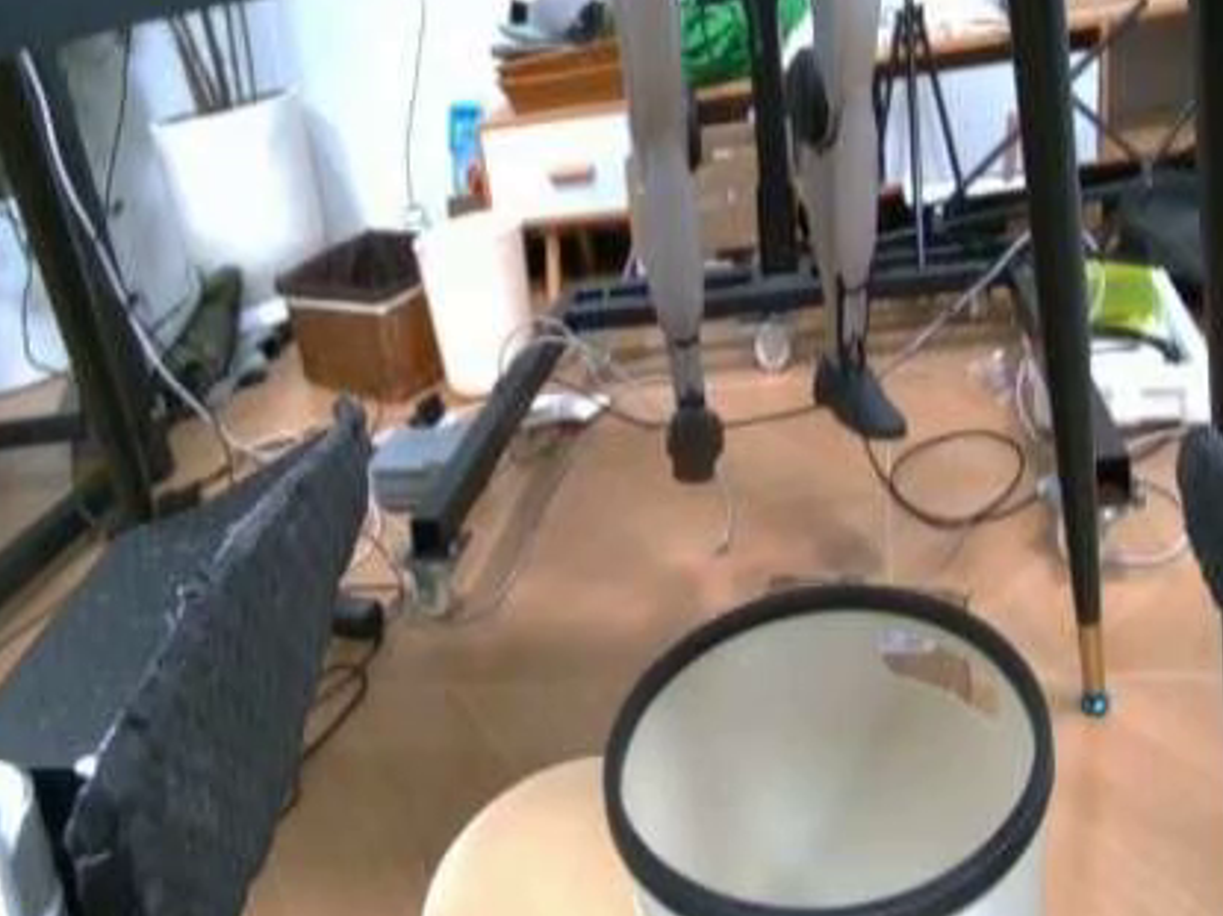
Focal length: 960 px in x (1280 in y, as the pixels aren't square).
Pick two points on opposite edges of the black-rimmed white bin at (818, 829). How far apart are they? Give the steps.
Physical size ≈ 19.0 cm
Edges: (611, 832), (1039, 827)
Size in pixels = √((1039 − 611)² + (832 − 827)²) = 428 px
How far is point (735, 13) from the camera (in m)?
2.24
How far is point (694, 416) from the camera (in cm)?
128.4
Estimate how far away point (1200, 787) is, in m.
0.99
